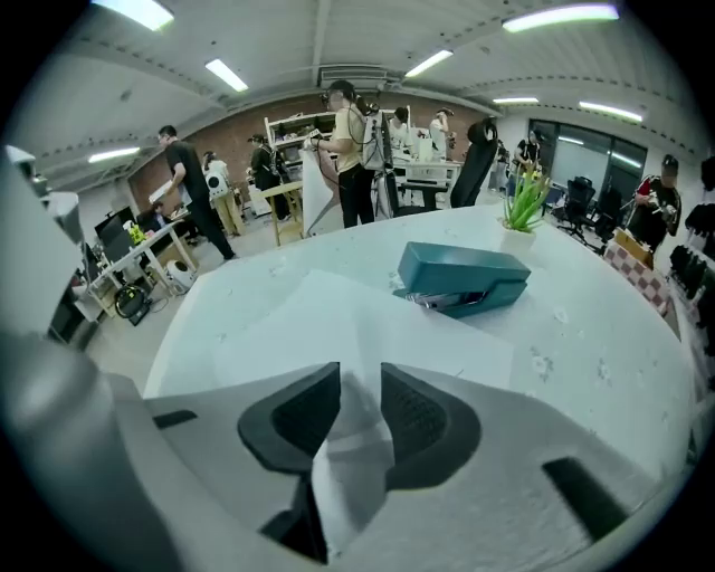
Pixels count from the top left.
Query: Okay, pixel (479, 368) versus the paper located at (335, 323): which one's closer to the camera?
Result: pixel (479, 368)
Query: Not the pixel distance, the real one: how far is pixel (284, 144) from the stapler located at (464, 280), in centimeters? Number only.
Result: 417.2
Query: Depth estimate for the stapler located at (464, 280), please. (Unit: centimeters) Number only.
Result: 10.9
